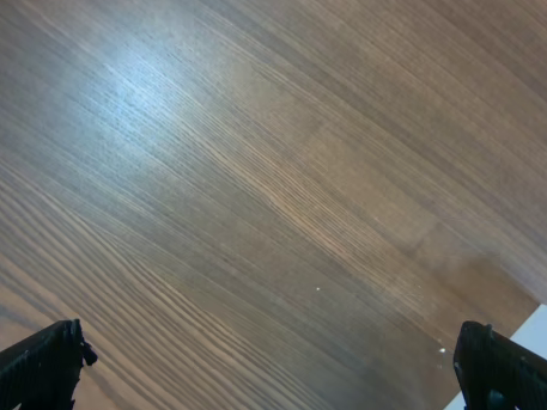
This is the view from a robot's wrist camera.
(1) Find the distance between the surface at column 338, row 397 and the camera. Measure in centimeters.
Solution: 40.4
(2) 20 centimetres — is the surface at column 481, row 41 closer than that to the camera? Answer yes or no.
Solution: No
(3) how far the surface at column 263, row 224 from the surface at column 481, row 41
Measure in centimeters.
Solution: 31.4
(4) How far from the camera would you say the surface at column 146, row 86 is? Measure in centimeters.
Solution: 37.8
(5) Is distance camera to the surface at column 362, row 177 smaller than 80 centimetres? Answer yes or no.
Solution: Yes
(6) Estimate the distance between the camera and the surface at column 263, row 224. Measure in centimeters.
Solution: 39.3
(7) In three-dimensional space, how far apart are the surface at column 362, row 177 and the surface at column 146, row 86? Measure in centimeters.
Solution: 23.5
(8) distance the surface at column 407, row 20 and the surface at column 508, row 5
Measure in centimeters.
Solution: 12.2
